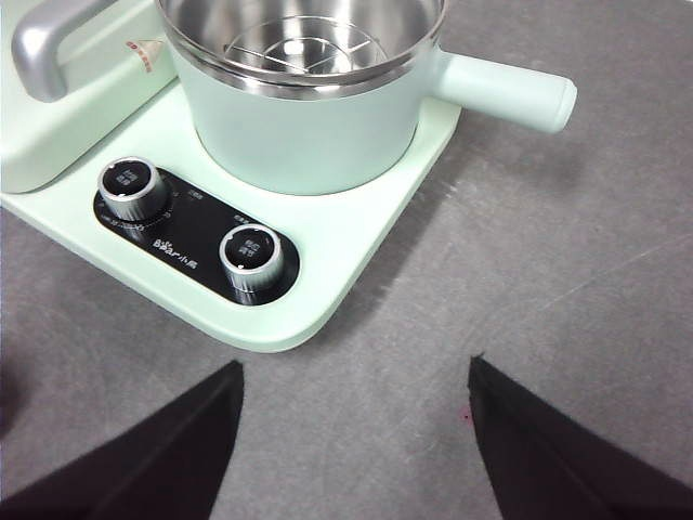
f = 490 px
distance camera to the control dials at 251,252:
26.3cm
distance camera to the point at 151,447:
8.1cm
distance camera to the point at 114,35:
30.6cm
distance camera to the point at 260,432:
29.0cm
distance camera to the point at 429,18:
28.4cm
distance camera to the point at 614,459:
7.6cm
